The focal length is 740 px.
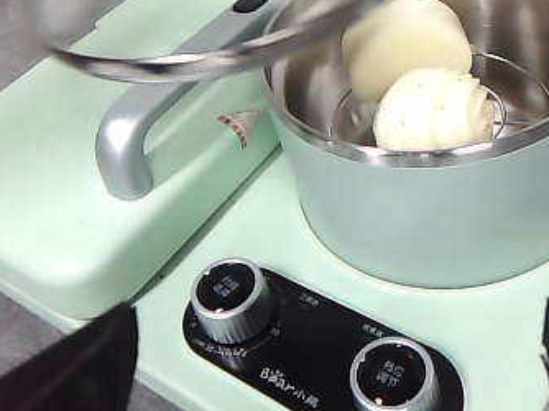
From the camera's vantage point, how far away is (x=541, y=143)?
0.884ft

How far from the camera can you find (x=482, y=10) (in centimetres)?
35.7

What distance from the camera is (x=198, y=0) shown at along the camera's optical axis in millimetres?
483

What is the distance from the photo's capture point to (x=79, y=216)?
365 millimetres

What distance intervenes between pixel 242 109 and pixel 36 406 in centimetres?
30.7

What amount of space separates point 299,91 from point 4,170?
167 mm

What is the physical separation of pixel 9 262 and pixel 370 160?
18.7cm

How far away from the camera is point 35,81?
0.461m

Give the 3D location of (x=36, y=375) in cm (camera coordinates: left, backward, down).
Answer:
(3.0, -10.0, 2.2)

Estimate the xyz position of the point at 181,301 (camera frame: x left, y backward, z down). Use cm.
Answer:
(4.3, -35.8, 4.5)

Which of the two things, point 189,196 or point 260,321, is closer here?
point 260,321

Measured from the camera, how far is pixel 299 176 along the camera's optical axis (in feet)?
1.114

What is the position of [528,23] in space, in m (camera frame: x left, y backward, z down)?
(-0.121, -0.341, -0.087)

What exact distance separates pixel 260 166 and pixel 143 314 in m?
0.102

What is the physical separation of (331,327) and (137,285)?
97mm

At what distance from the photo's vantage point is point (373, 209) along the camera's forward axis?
0.998 feet

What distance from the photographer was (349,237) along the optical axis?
333mm

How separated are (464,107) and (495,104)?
0.033 meters

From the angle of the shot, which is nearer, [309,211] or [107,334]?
[107,334]

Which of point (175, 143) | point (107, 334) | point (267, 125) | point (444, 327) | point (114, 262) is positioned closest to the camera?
point (107, 334)

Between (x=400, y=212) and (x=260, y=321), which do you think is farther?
(x=260, y=321)

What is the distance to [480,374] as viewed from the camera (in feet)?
0.975

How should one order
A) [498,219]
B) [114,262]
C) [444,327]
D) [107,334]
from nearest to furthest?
[107,334] → [498,219] → [444,327] → [114,262]
